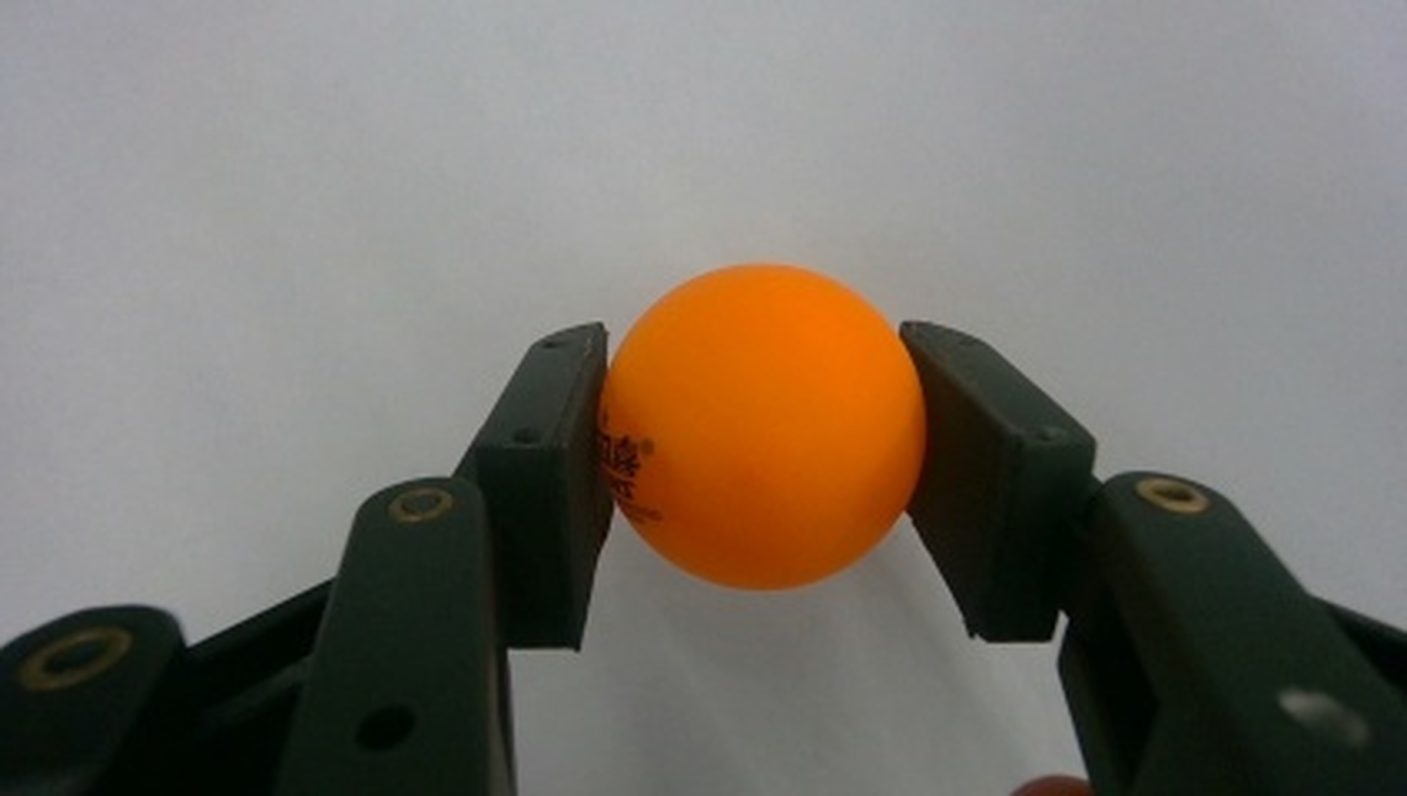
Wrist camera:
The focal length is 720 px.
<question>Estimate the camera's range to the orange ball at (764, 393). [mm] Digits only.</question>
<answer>84</answer>
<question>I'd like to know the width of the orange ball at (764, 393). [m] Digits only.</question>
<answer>0.041</answer>
